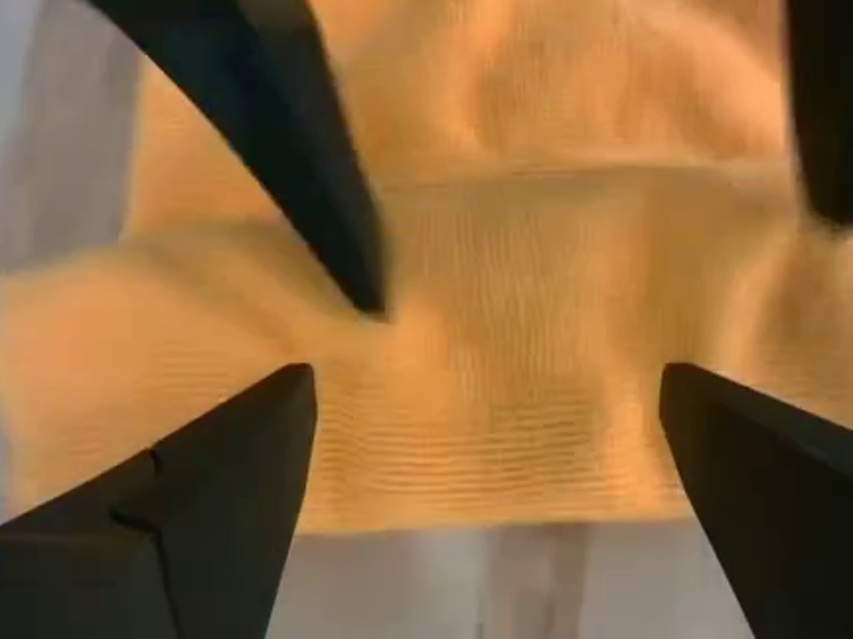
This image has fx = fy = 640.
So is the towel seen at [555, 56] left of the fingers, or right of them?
right
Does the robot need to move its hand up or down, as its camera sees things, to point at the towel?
up
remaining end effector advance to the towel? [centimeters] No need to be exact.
7
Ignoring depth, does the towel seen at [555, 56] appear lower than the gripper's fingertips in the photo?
no
